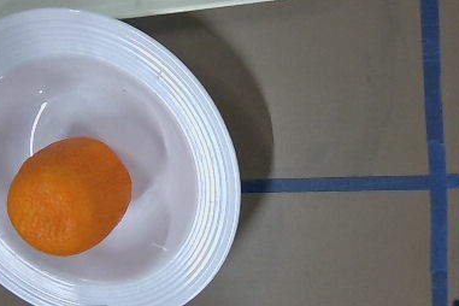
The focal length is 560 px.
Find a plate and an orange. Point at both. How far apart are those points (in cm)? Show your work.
Plate: at (49, 75), depth ≈ 36.5 cm
Orange: at (69, 198), depth ≈ 33.2 cm
Offset in the image plane ≈ 7.8 cm
Depth offset = 36.5 - 33.2 = 3.3 cm
Straight-line distance = sqrt(offset in the image plane^2 + depth offset^2) = sqrt(7.8^2 + 3.3^2) = 8.5 cm
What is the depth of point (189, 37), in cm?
35.5
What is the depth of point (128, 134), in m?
0.381
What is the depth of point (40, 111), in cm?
38.6
